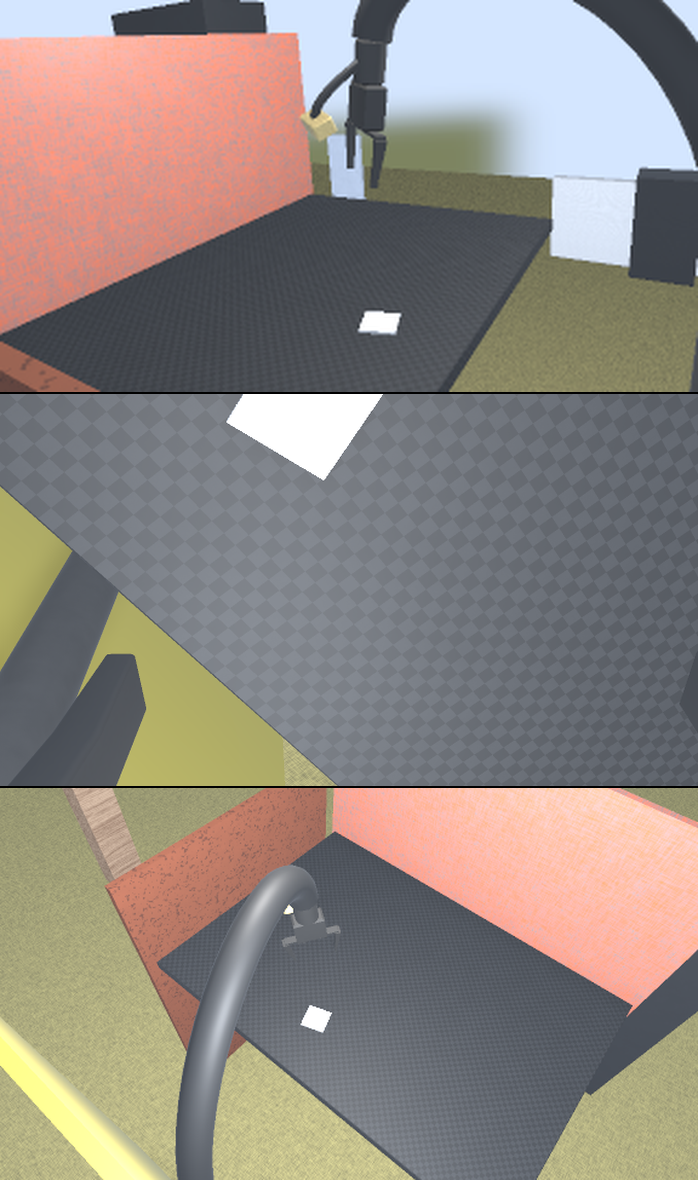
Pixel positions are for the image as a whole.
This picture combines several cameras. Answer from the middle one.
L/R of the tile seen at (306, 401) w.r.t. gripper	left
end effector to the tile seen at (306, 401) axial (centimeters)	24.8
